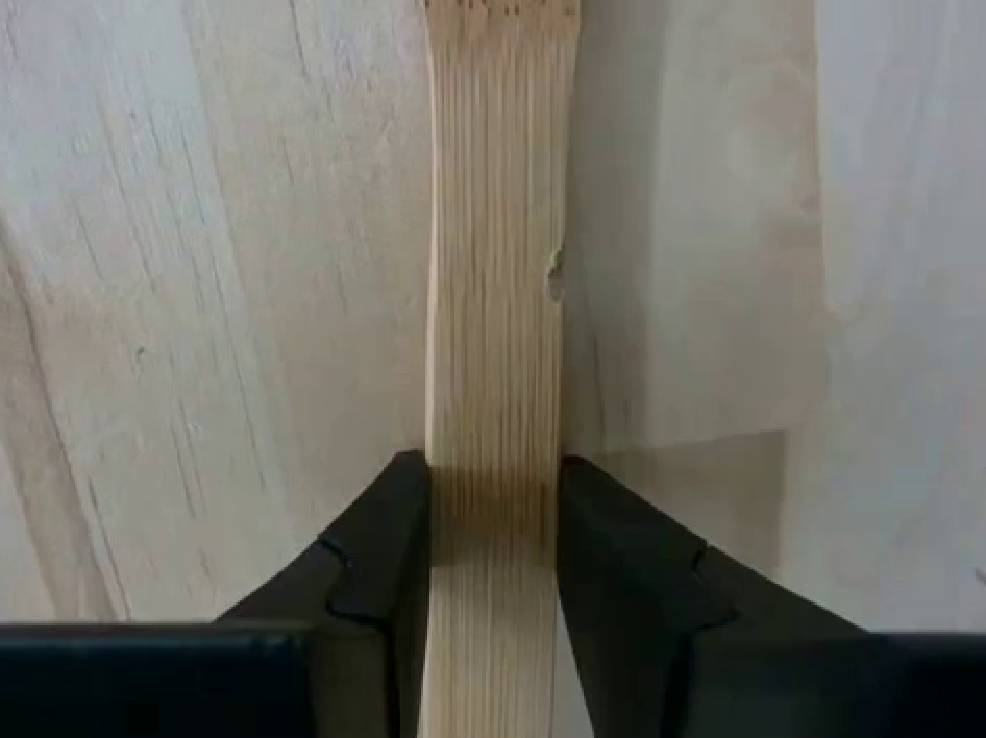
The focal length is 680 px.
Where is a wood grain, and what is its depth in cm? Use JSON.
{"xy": [501, 42], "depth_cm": 9.0}
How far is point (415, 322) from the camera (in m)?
0.10
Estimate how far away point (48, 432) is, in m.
0.11
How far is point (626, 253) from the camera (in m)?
0.10
